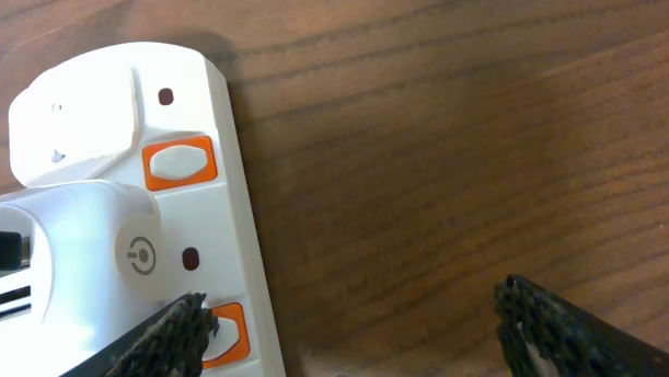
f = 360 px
Q: For this image, is the camera closer to point (586,322) or not, when compared with point (558,236)? Answer yes or no.
A: yes
Q: Work out whether point (89,237) or point (639,315) is the more distant one.
A: point (639,315)
Q: Check whether the distance from the camera to point (505,219) is below 6 cm. Answer yes or no.
A: no
